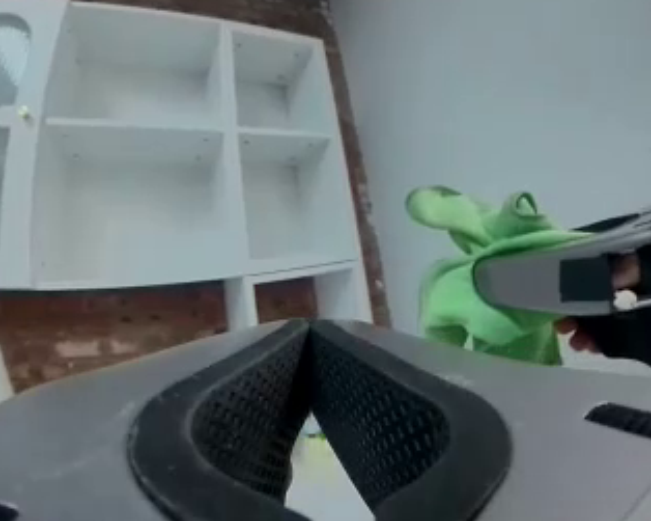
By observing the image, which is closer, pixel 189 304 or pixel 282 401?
pixel 282 401

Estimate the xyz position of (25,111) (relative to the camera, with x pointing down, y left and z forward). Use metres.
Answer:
(-0.247, 0.583, 0.403)

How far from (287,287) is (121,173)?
0.605m

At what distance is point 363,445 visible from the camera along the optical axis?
93 millimetres

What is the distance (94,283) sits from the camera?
510 millimetres

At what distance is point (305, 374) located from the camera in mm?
116

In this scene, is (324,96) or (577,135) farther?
(324,96)

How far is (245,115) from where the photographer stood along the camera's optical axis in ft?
2.977

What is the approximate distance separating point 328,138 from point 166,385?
792 mm

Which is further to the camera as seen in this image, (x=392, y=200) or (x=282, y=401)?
(x=392, y=200)

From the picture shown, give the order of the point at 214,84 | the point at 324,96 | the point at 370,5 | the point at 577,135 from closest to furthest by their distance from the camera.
1. the point at 577,135
2. the point at 214,84
3. the point at 324,96
4. the point at 370,5

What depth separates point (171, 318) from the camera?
85.1 centimetres

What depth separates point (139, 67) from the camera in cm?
71.6

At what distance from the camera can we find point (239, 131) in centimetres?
65.6

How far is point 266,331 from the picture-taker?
0.360 ft

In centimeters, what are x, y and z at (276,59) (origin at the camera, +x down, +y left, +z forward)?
(-60.7, 14.5, 81.1)

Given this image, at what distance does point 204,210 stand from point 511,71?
3.063ft

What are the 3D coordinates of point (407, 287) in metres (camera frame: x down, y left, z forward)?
(0.102, -0.293, 1.152)

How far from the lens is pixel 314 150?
85.8 centimetres

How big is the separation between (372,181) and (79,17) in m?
1.107

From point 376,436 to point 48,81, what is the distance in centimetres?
76.9

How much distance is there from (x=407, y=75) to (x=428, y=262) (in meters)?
0.653

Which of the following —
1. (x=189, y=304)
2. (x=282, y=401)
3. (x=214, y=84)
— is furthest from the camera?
(x=189, y=304)
